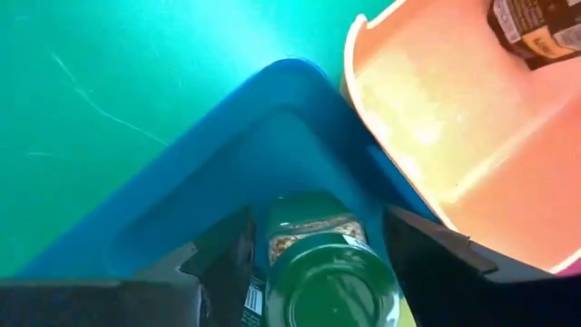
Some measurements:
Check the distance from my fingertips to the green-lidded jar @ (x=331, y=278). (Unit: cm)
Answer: 2.2
